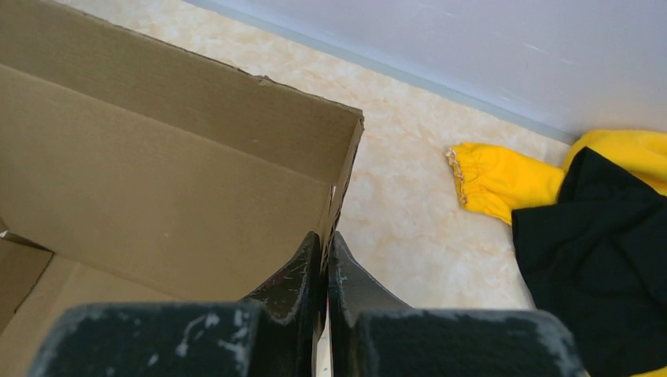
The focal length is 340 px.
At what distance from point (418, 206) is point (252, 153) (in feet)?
0.869

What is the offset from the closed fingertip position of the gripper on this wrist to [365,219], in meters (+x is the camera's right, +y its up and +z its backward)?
(0.040, -0.012, -0.236)

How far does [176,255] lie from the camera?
0.851 ft

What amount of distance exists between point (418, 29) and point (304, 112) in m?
0.342

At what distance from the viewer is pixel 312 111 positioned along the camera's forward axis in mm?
147

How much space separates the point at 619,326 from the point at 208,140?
42.1cm

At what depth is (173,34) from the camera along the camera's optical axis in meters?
0.446

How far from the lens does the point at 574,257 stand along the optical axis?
0.370 m

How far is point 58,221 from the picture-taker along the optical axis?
269mm

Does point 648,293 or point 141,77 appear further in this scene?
point 648,293

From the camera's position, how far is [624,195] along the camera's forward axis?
0.380 meters

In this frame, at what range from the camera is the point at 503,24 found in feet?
1.245

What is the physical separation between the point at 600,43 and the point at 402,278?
12.88 inches

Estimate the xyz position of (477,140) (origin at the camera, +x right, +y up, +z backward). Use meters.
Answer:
(0.185, 0.064, -0.437)

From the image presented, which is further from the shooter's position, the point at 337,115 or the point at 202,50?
the point at 202,50

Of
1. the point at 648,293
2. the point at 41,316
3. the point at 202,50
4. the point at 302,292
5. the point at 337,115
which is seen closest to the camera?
the point at 302,292

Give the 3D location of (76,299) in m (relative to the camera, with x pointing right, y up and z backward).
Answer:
(-0.231, -0.098, -0.302)

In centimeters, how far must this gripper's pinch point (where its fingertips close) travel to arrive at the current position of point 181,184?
10.7

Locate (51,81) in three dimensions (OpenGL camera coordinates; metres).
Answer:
(-0.146, 0.057, -0.173)

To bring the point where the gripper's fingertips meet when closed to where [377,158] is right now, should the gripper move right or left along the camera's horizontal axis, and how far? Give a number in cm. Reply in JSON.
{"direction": "right", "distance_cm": 5.8}

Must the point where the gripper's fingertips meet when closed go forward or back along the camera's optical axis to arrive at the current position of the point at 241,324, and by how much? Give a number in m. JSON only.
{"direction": "back", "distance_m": 0.117}

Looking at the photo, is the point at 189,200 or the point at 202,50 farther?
the point at 202,50

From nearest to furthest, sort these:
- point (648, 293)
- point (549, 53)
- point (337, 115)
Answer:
point (337, 115) → point (648, 293) → point (549, 53)

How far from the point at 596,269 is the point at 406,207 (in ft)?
0.695

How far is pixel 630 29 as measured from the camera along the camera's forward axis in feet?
1.098

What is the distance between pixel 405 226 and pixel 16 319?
375mm

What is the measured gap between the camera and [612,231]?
0.366m
